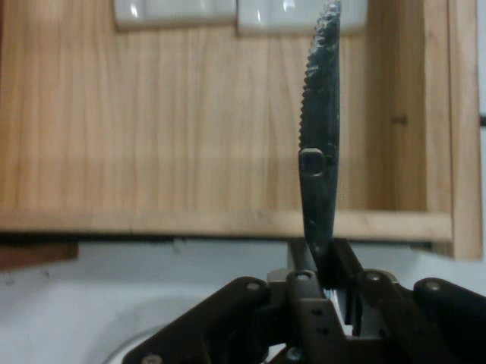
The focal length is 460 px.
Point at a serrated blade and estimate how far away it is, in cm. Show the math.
Position in the image: (323, 92)
Opposite edges: (300, 142), (338, 143)
Span in pixels = √((338 − 300)² + (143 − 142)²) = 38 px
Actual span ≈ 1.4 cm
Depth = focal length × actual span / span in pixels = 460 × 1.4 / 38 = 16.9 cm
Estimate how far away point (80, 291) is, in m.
0.41
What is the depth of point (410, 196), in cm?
32.0
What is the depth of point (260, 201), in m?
0.39
